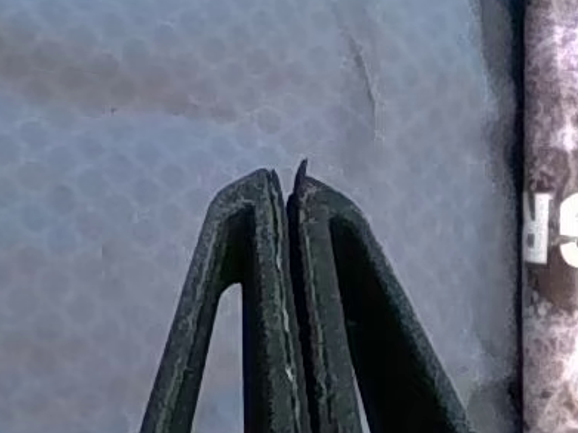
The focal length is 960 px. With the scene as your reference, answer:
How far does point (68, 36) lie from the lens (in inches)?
7.87

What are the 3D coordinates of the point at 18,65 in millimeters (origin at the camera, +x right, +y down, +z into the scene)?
(-56, -31, 193)

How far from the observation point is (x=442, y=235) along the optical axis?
0.859 feet

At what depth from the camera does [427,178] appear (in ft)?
0.849

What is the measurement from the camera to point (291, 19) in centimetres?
23.4

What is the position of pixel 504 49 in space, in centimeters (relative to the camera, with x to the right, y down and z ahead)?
(5.8, -4.6, 27.4)

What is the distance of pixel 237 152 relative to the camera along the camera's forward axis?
225mm

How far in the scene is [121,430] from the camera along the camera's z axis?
0.210 m

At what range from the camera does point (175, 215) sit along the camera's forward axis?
215 millimetres

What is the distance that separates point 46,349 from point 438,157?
0.118m

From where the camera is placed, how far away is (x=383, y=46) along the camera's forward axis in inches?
9.84

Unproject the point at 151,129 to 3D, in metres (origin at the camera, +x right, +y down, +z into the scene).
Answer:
(-0.031, -0.019, 0.212)

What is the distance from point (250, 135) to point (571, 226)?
0.096 metres

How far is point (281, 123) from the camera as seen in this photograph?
0.232m
